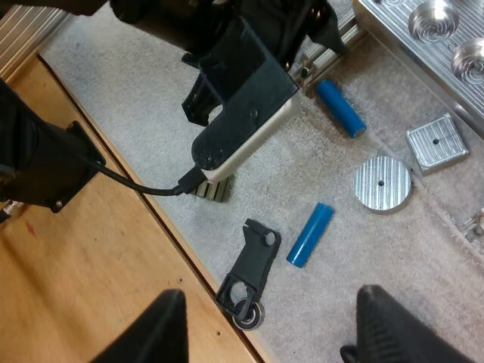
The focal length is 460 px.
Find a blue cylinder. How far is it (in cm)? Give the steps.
Pixel: (330, 94)
Opposite edges: (320, 83), (360, 133)
Span in the image = √((360 − 320)² + (133 − 83)²) = 64 px
Physical span ≈ 6.6 cm
Distance = focal length × physical span / span in the image = 460 × 6.6 / 64 = 47.4 cm
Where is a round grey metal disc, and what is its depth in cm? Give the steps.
Pixel: (382, 179)
Opposite edges: (355, 184), (411, 184)
Span in the image = 411 − 355 = 56 px
Physical span ≈ 4.8 cm
Distance = focal length × physical span / span in the image = 460 × 4.8 / 56 = 39.4 cm
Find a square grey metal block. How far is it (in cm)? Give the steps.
Pixel: (435, 143)
Opposite edges: (428, 124), (447, 166)
Span in the image = √((447 − 428)² + (166 − 124)²) = 46 px
Physical span ≈ 4.0 cm
Distance = focal length × physical span / span in the image = 460 × 4.0 / 46 = 40.0 cm
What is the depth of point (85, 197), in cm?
56.6
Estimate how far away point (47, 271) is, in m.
0.565
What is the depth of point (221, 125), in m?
0.289
